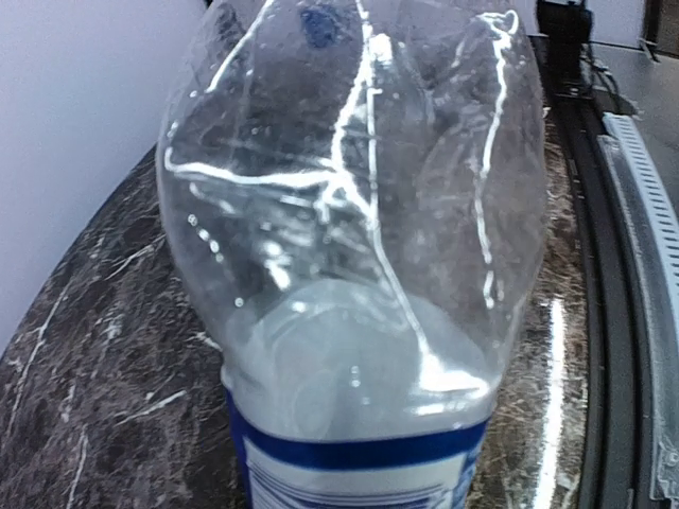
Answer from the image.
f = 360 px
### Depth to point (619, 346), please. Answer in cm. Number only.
21.5

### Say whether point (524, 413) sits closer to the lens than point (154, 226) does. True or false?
True.

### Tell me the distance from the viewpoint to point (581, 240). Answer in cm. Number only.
28.4

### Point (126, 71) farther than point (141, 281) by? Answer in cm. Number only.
18.8

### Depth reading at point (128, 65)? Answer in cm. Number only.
58.7

